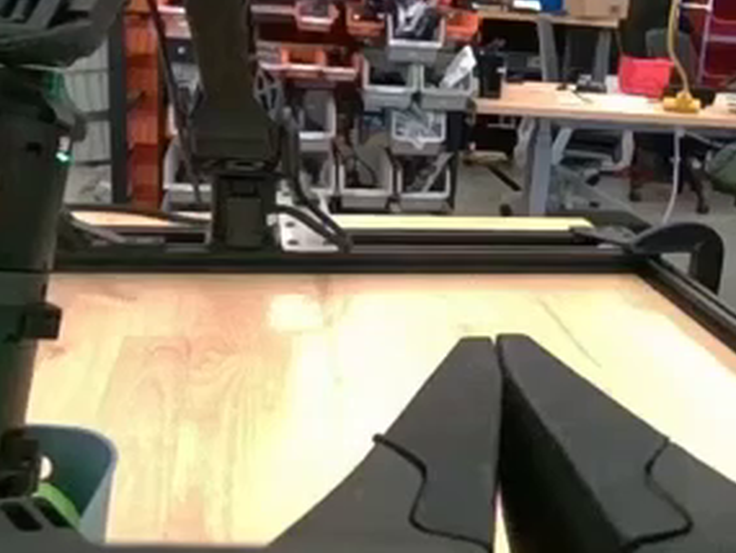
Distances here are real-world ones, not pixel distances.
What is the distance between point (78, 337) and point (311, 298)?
0.178 metres

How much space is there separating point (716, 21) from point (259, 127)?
10.992ft

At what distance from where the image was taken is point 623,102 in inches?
94.83

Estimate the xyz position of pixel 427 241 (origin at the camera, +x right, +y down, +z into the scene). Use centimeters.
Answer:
(5.6, -3.3, 76.6)

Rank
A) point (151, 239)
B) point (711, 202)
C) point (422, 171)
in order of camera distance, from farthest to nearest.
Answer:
point (711, 202), point (422, 171), point (151, 239)

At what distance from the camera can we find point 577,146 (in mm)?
3556

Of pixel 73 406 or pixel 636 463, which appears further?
pixel 73 406

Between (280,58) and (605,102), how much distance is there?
0.985 metres

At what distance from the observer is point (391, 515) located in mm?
62

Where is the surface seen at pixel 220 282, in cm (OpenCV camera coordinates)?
(-11.8, 0.4, 68.2)

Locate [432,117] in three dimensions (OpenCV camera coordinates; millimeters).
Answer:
(162, -394, 2037)

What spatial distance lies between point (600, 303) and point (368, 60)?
146.9 cm

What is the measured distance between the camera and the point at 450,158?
2.187 metres

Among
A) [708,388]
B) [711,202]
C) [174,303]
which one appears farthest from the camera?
[711,202]

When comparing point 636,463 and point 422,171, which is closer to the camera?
point 636,463

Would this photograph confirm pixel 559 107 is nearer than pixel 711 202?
Yes

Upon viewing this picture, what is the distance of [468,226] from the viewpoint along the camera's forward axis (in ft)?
2.681

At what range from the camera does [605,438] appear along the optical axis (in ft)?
0.244

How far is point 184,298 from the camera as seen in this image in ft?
2.133

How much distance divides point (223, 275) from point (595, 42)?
10.350 feet

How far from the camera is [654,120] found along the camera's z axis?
2.246m

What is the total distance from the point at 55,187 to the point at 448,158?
1.950 meters

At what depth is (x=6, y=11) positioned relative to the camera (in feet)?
0.767
